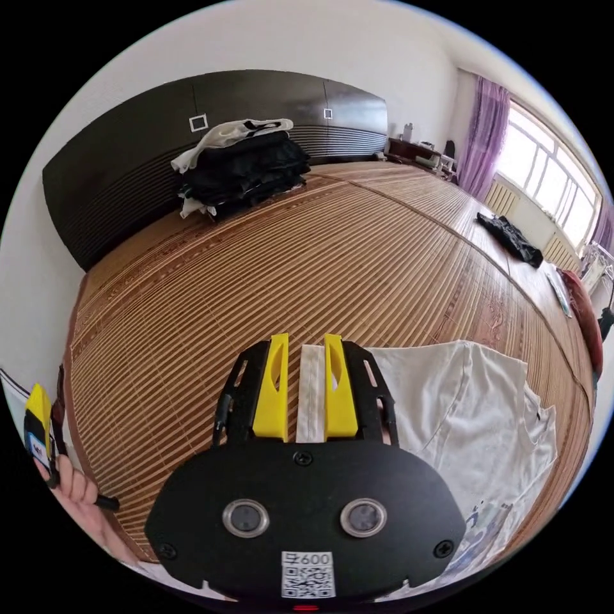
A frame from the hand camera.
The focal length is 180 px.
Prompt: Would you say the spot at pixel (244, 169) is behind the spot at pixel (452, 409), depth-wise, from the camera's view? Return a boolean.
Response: True

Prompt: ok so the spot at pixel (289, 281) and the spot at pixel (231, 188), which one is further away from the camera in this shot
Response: The spot at pixel (231, 188)

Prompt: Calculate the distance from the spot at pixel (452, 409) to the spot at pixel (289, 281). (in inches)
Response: 12.8 inches

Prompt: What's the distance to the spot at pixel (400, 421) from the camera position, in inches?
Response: 7.5 inches

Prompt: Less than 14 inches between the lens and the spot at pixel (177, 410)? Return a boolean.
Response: True

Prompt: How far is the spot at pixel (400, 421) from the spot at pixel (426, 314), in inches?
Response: 7.2 inches

